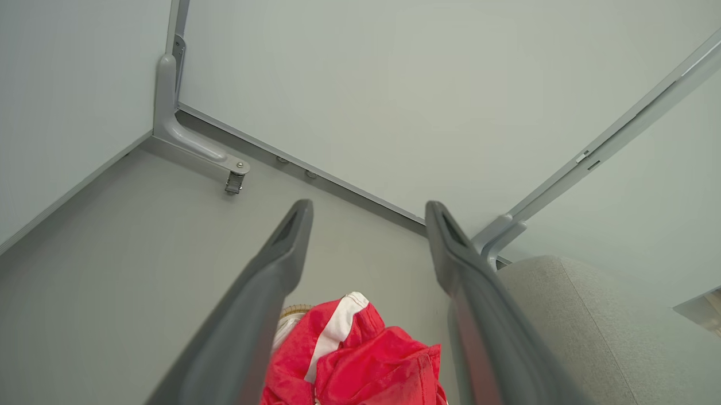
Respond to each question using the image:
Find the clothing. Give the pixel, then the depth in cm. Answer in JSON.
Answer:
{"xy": [361, 369], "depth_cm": 41.5}

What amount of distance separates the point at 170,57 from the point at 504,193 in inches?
33.57

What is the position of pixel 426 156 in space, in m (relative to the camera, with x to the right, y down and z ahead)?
(0.173, -0.122, 0.732)

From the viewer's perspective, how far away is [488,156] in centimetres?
72.3

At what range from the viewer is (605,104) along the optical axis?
61.7 centimetres

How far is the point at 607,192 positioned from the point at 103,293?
117.7 cm

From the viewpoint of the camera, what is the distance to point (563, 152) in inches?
27.77

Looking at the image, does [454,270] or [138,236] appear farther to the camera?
[138,236]

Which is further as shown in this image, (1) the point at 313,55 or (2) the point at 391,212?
(2) the point at 391,212

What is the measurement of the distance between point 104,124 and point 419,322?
0.756 meters

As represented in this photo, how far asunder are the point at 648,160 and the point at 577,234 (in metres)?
0.290

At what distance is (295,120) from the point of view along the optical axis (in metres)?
0.686

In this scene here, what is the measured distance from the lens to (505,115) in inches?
25.56

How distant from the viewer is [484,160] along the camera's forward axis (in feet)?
2.404

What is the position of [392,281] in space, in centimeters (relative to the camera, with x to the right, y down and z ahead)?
(8.5, 21.1, 75.3)

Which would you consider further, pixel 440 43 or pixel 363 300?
pixel 440 43

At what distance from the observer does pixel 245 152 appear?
2.599 ft

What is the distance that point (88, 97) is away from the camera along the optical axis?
36.9 centimetres
